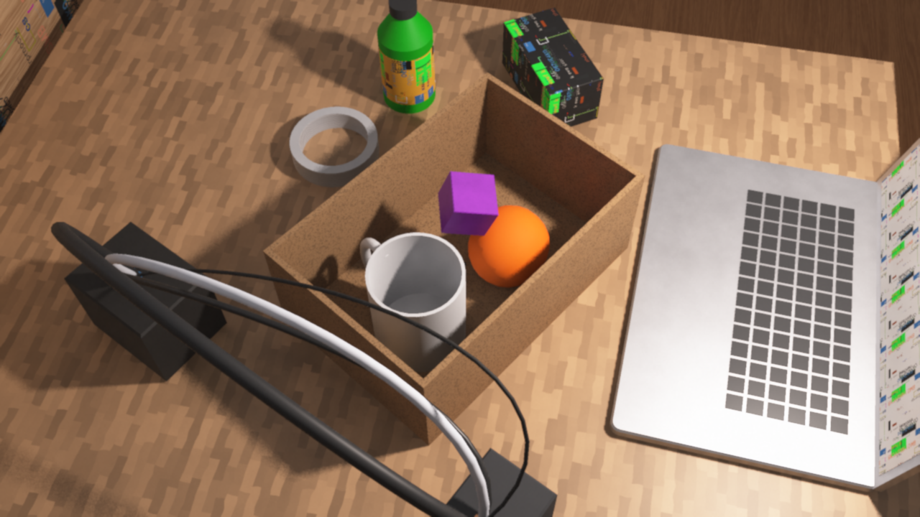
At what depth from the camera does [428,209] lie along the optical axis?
1022mm

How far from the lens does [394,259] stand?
896 mm

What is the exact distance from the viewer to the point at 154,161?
1.065 metres

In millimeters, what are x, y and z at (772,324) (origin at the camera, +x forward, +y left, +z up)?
(929, -305, -64)

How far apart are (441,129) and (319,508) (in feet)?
1.263

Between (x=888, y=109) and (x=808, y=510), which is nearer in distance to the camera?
(x=808, y=510)

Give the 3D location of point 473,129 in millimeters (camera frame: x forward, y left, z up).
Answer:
(1009, -14, 137)

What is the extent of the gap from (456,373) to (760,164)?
449 mm

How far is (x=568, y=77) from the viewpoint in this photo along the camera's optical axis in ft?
3.419

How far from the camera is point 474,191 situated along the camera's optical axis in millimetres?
881

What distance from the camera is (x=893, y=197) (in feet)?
3.207

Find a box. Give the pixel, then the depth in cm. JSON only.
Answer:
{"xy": [552, 67], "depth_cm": 105.1}

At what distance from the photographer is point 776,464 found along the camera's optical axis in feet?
2.786

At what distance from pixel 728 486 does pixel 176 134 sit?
703 millimetres

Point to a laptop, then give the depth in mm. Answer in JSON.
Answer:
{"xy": [778, 319], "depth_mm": 931}

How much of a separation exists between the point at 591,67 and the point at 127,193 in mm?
528

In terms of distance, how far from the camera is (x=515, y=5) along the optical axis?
238.1cm

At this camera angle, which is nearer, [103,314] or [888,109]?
[103,314]

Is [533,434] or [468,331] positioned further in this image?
[468,331]
